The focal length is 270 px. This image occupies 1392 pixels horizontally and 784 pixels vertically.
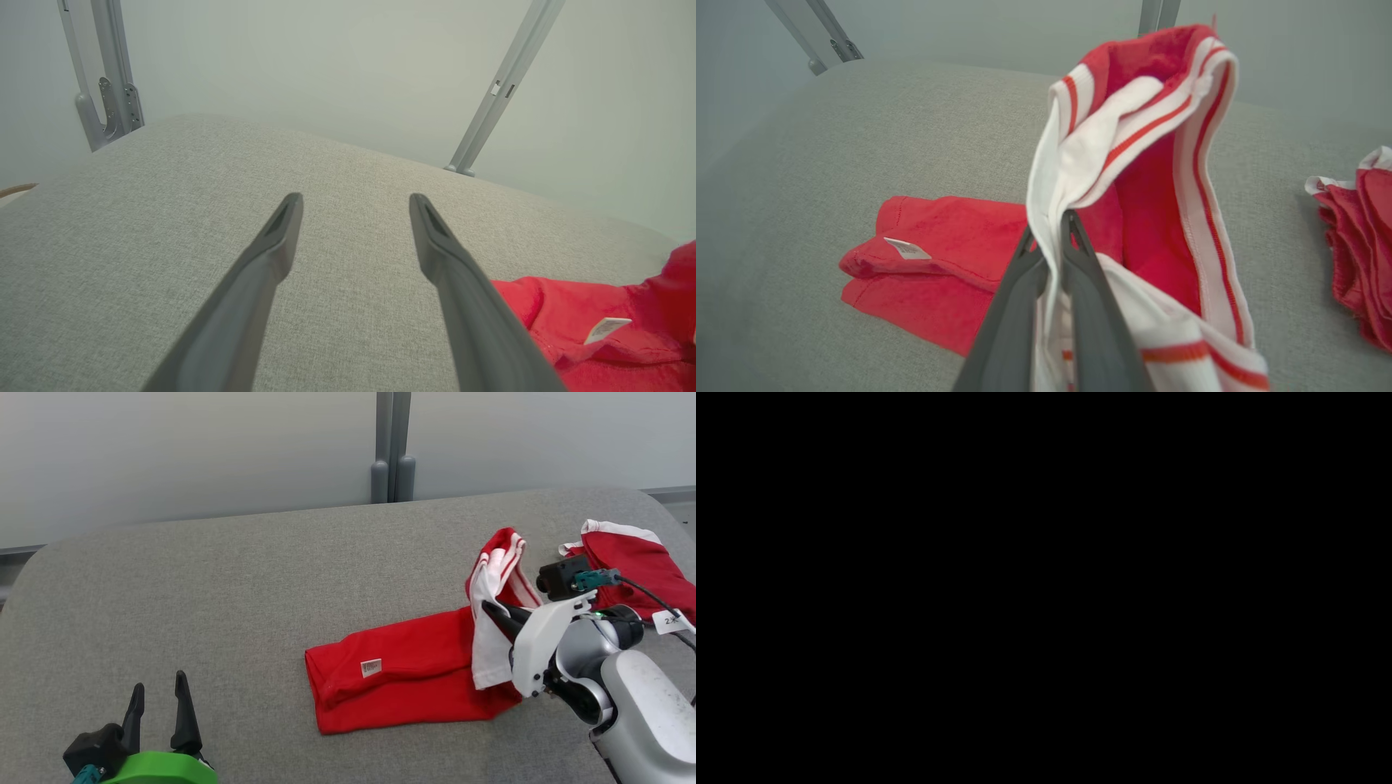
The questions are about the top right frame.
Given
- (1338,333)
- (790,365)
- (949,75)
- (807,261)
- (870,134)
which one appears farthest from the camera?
(949,75)

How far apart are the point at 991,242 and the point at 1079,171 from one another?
0.170m

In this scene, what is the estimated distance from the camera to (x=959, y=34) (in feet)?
2.465

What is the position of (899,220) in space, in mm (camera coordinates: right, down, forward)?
(-149, 27, 272)

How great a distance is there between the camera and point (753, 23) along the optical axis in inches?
26.20

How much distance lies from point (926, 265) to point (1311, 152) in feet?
1.414

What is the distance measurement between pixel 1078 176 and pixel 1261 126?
35.5cm

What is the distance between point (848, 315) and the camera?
24.9 centimetres

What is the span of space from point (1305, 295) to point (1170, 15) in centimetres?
57.5

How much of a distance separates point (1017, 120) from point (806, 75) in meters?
0.911

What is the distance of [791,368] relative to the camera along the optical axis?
0.237 meters

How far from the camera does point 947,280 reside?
0.242 meters

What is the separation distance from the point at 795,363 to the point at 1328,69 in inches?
38.02

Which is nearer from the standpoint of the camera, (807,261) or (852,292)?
(852,292)

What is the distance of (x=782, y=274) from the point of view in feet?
0.924

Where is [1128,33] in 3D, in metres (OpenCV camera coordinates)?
(0.190, -0.362, 0.597)

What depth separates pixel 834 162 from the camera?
0.354 metres

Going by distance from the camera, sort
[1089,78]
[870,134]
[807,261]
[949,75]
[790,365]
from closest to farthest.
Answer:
1. [1089,78]
2. [790,365]
3. [807,261]
4. [870,134]
5. [949,75]

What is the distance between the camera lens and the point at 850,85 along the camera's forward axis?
0.472 metres

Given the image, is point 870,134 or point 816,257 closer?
point 816,257

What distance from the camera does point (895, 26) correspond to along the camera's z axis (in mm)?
802

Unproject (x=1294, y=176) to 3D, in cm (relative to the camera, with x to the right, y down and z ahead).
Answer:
(26.8, -1.8, 27.6)
